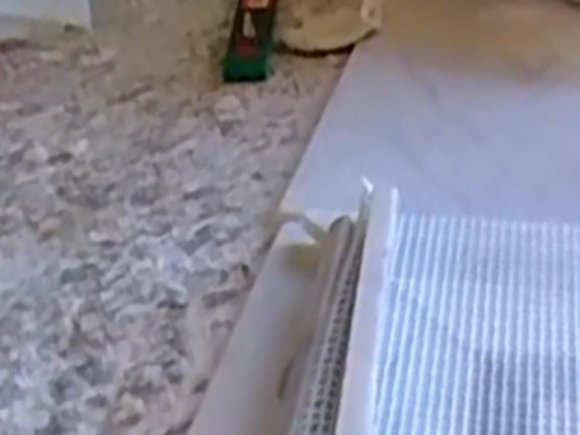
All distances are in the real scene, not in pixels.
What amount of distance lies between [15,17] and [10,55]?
0.028m

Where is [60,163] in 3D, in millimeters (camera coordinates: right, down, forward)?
(-110, -26, 564)

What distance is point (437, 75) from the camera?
593 mm

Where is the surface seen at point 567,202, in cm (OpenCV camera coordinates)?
(11.8, -0.6, 50.0)

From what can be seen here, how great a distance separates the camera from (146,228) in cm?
52.1

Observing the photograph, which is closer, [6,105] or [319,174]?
[319,174]

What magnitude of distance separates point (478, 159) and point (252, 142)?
4.48 inches

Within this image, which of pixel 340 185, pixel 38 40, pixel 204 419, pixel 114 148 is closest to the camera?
pixel 204 419

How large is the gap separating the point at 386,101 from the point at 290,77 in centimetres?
6.7

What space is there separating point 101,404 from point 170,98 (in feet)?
0.735

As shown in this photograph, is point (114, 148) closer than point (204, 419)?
No

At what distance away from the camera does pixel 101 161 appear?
568mm

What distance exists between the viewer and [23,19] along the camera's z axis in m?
0.670

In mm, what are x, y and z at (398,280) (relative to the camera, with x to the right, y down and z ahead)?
(38, 23, 419)

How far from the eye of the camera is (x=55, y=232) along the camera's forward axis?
0.523 m

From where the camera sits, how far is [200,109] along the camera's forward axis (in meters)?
0.603

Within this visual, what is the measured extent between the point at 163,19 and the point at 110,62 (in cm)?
5.7

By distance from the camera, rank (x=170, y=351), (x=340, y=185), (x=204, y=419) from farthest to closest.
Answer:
(x=340, y=185), (x=170, y=351), (x=204, y=419)

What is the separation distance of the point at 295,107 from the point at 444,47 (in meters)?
0.090

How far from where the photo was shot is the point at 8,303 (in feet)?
1.597

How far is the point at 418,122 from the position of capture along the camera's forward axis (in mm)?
554

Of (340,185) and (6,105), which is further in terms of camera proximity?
(6,105)

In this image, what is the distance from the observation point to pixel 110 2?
28.24 inches
